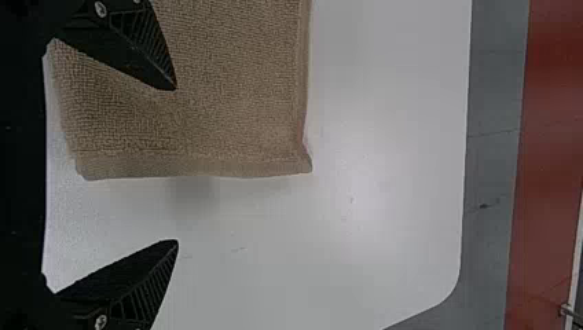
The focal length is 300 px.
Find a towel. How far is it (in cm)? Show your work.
Pixel: (219, 127)
Endpoints: (57, 91), (307, 87)
Size in the image = √((307 − 57)² + (91 − 87)²) = 250 px
Real size ≈ 16.0 cm
Depth = focal length × real size ÷ size in the image = 300 × 16.0 ÷ 250 = 19.2 cm
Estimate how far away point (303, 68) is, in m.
0.23
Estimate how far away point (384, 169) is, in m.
0.30
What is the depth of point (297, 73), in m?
0.23
